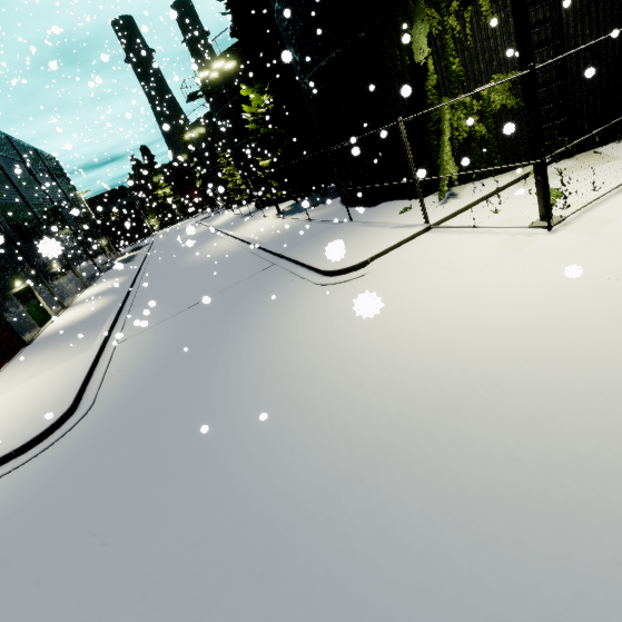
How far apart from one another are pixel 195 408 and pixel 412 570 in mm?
4990

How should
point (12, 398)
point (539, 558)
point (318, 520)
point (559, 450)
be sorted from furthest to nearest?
point (12, 398) → point (318, 520) → point (559, 450) → point (539, 558)

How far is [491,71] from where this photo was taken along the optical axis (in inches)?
427

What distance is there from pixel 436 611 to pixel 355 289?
687 centimetres

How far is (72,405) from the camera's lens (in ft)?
29.7

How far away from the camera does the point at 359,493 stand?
3.94 m

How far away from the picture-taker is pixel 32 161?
39244 mm

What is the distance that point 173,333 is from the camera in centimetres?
1178

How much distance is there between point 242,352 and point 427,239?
19.2 ft

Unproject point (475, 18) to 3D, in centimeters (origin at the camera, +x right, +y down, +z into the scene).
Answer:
(489, -866, 1036)

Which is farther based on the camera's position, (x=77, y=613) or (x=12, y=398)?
(x=12, y=398)

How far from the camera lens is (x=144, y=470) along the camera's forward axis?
5909 millimetres

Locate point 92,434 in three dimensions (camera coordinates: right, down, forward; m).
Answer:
(-4.62, 2.63, 7.74)

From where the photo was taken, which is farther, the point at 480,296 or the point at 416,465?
the point at 480,296

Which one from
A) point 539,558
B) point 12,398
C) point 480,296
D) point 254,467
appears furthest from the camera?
point 12,398

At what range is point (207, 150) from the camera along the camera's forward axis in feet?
167

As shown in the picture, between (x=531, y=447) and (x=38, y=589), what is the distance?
6163 millimetres

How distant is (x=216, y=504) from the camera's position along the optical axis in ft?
15.2

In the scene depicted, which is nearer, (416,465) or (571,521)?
(571,521)

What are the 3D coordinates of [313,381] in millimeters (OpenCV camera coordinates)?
(49, 1220, 6199)

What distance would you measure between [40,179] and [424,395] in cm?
4633

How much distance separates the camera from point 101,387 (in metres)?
9.96

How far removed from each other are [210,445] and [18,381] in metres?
12.7
